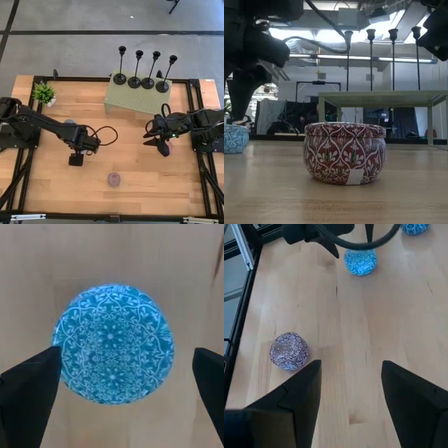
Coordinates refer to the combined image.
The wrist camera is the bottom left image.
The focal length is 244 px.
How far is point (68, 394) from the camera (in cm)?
17.9
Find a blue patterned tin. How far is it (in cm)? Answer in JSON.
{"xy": [113, 343], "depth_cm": 10.9}
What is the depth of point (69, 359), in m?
0.112
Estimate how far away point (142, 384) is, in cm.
11.5
